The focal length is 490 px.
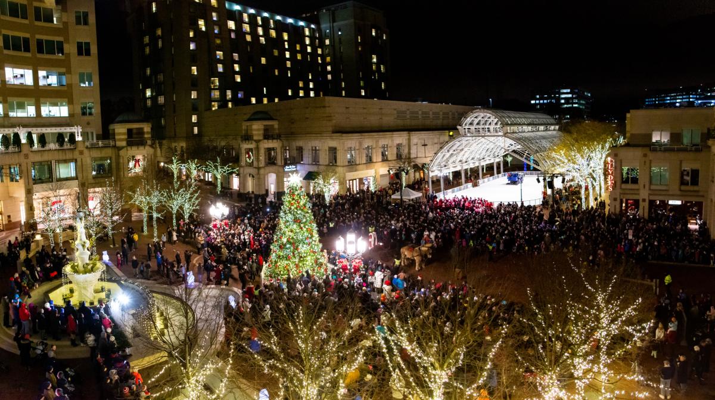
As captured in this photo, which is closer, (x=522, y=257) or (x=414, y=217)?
(x=522, y=257)

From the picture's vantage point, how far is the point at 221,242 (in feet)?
86.2

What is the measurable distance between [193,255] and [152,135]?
52225 mm

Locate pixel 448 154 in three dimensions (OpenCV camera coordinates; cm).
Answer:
(844, -421, 4550)

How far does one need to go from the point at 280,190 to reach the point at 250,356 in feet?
122

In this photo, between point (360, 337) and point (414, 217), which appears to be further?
point (414, 217)

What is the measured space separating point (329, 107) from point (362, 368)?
36827 mm

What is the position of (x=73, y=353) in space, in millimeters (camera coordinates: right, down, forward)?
(-8563, 4618, 14773)

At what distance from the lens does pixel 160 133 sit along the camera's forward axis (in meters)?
72.4

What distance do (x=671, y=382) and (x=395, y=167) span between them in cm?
4073

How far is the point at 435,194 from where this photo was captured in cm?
4147

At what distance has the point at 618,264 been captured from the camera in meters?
19.4

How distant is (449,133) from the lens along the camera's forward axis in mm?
64562

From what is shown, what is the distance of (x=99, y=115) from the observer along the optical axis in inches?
1702

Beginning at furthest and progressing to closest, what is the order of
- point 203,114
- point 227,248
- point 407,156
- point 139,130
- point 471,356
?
point 203,114 > point 407,156 > point 139,130 > point 227,248 > point 471,356

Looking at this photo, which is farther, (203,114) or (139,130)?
(203,114)

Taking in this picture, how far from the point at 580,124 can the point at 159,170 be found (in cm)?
4474

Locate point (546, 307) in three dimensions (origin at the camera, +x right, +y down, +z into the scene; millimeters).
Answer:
(5462, 3106, 14188)

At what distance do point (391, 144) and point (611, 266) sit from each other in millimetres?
37654

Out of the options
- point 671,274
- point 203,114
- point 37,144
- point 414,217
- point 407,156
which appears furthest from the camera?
point 203,114

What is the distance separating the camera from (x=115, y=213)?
116 feet

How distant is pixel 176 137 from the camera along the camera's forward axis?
225 ft

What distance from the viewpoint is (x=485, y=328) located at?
13.4 metres
